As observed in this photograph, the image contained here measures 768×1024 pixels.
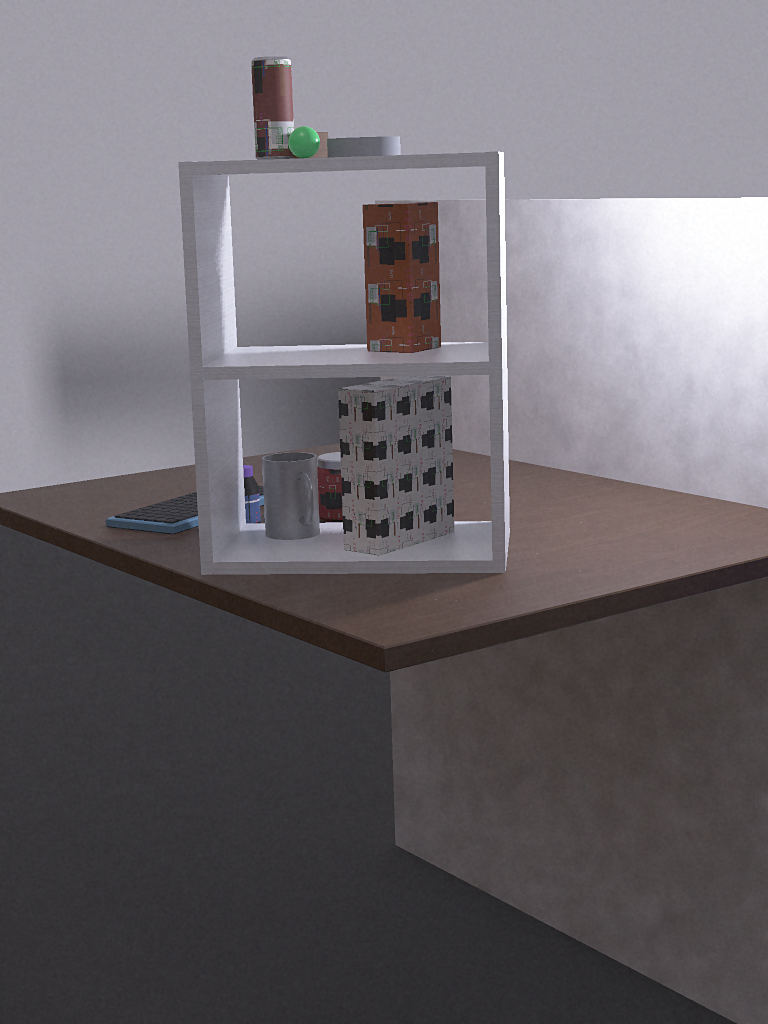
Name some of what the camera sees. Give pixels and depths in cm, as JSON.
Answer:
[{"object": "box", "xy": [396, 463], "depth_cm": 216.0}, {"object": "can", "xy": [272, 106], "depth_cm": 216.2}]

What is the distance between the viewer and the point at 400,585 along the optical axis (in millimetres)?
2063

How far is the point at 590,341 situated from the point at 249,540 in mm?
761

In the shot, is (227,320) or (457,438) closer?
(227,320)

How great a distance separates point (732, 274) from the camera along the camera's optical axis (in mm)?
2438

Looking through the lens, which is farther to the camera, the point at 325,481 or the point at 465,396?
the point at 465,396

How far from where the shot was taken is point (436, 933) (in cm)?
300.9

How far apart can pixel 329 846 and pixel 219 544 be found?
1394mm

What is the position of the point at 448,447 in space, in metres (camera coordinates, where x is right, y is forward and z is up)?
(0.089, 2.246, 0.089)

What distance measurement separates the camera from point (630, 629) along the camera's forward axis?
8.963 feet

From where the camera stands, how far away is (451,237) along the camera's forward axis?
9.732 feet

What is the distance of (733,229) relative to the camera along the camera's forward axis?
242.4cm

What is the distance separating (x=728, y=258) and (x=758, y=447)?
0.29 m

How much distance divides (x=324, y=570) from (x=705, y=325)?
2.515ft

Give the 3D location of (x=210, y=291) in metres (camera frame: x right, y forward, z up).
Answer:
(-0.228, 2.147, 0.290)

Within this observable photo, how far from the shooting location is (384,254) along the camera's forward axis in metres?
2.17

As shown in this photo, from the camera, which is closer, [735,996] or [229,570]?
[229,570]

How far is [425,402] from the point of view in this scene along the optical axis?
219.5 cm
